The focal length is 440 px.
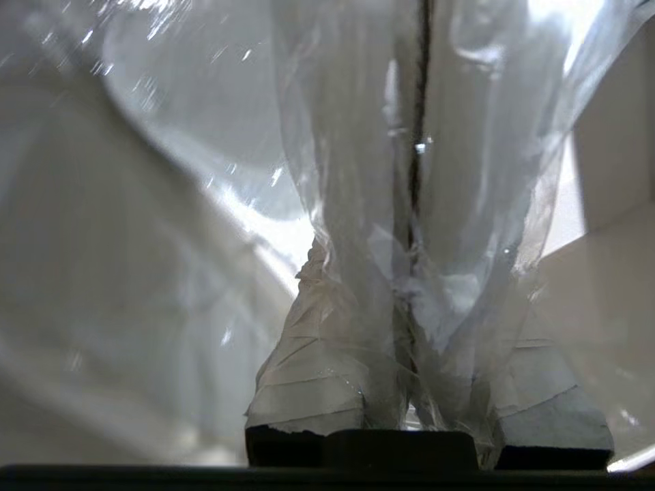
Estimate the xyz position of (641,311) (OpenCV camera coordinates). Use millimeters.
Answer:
(203, 43, 265)

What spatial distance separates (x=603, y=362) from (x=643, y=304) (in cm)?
5.0

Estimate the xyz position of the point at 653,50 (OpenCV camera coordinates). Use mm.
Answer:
(194, -116, 242)

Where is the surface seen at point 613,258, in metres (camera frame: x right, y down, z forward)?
(0.210, 0.009, 0.302)

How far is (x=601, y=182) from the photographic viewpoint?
0.984 feet

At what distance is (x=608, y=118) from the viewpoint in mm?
273

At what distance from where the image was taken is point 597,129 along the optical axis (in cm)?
27.6

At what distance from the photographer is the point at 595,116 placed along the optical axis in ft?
0.89

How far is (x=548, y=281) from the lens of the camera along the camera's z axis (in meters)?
0.32

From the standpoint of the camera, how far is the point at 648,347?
249 millimetres

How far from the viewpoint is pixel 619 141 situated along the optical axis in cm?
28.2

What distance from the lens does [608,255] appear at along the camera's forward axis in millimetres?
306

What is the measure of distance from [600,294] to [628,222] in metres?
0.07

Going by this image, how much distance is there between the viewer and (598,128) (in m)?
0.28
